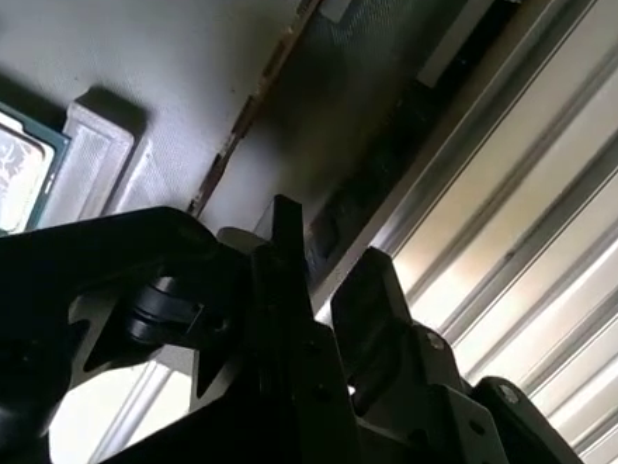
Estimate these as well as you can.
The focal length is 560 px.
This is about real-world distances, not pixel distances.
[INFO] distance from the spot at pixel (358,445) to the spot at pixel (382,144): 9.5 cm
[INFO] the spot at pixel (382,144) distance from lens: 15.2 cm
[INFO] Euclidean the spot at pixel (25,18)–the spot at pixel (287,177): 7.6 cm
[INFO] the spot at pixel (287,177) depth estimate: 15.7 cm
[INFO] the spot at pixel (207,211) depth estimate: 16.0 cm
